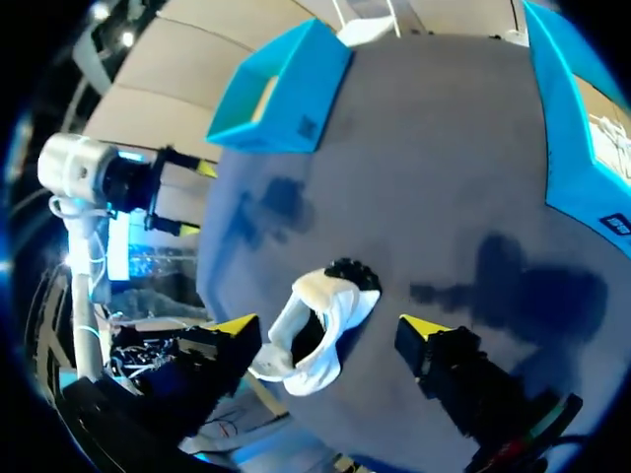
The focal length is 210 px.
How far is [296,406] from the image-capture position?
40.3 centimetres

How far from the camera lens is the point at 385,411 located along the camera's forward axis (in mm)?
269

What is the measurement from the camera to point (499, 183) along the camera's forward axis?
0.194 m

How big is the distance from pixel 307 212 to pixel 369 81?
301 mm

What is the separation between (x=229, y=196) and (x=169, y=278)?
1850 mm

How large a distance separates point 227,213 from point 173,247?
1.660 metres

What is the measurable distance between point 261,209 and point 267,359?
0.353 m

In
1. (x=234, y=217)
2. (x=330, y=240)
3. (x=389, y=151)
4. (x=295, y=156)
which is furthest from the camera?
(x=234, y=217)

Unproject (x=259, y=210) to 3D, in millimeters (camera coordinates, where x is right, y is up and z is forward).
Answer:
(-176, 81, 500)

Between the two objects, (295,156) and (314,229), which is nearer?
(314,229)

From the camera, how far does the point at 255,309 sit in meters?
0.498

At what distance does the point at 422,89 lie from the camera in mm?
253

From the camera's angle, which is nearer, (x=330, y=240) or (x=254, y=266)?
(x=330, y=240)

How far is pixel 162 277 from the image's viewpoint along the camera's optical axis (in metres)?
1.660

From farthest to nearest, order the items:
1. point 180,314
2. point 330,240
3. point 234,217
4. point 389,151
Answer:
1. point 180,314
2. point 234,217
3. point 330,240
4. point 389,151

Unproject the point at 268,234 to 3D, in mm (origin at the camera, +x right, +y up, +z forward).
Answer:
(-142, 19, 469)

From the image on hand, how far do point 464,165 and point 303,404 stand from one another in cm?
57.9

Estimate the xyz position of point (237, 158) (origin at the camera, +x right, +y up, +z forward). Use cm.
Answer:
(-31.6, 28.9, 62.0)

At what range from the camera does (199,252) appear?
821mm

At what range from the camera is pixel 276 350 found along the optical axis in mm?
288

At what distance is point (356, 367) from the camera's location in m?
0.312

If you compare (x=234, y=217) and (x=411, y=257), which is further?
(x=234, y=217)

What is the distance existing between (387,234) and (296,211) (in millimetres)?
201
